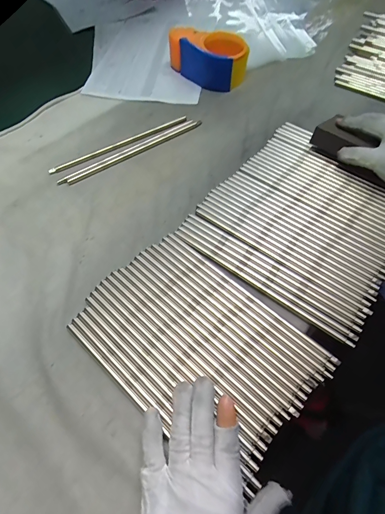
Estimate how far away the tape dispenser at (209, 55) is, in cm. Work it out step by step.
Endpoints: (169, 57), (248, 57)
Real span ≈ 13.7 cm
Span in pixels = 248 - 169 = 79 px
Focal length ≈ 300 px
Depth = focal length × real span / span in pixels = 300 × 13.7 / 79 = 52.0 cm
